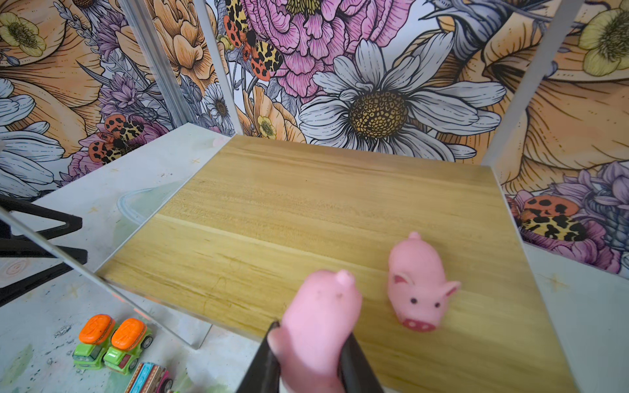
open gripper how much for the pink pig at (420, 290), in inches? 1.3
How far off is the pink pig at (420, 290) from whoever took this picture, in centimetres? 11.3
